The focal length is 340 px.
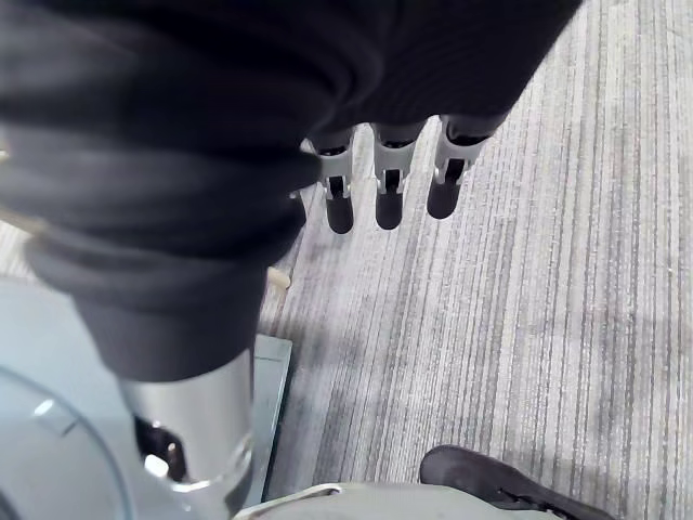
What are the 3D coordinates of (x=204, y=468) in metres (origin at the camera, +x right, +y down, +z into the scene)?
(-0.032, 0.049, 0.088)

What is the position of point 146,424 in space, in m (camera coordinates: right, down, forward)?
(-0.041, 0.033, 0.077)

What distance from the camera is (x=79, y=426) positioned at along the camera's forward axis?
28.3 cm

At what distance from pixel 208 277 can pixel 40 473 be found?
0.320 metres

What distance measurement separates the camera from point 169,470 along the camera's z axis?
0.280 feet

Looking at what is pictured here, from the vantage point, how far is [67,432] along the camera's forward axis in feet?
0.907

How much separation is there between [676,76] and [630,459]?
1.538 feet

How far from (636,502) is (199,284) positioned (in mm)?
459

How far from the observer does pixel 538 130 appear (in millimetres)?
492

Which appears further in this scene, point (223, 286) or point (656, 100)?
point (656, 100)

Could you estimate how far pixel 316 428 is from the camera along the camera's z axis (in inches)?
19.52

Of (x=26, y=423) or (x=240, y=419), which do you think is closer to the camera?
(x=240, y=419)

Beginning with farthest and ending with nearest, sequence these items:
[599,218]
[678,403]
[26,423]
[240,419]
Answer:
[599,218] > [678,403] > [26,423] > [240,419]

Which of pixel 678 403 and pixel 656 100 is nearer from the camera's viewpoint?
pixel 678 403

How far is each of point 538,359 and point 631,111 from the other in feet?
1.136

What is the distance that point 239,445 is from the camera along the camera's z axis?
0.093 m

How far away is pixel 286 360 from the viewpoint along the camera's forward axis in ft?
1.692

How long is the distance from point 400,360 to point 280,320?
22.7 centimetres

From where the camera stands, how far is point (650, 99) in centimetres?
43.3

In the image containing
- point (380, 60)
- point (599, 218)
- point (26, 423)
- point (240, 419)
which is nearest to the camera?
point (380, 60)

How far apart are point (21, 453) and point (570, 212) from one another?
0.601m

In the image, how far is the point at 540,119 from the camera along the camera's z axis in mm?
495

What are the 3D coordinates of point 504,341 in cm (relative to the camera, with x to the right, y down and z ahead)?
(21.3, 8.0, 42.0)
